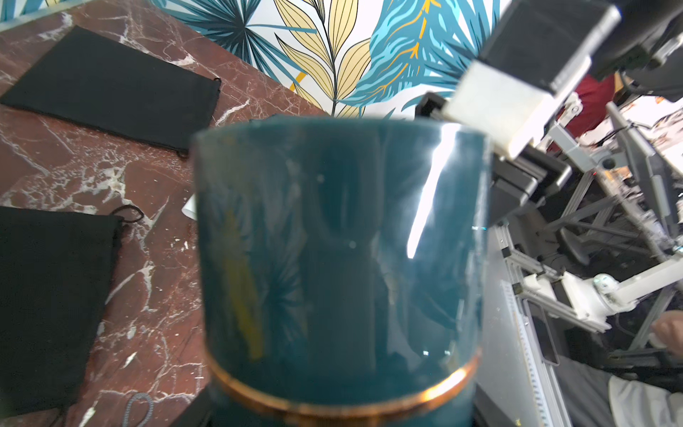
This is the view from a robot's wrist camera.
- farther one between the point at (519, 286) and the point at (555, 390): The point at (519, 286)
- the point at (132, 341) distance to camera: 28.8 centimeters
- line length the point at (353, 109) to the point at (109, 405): 76.3 centimeters
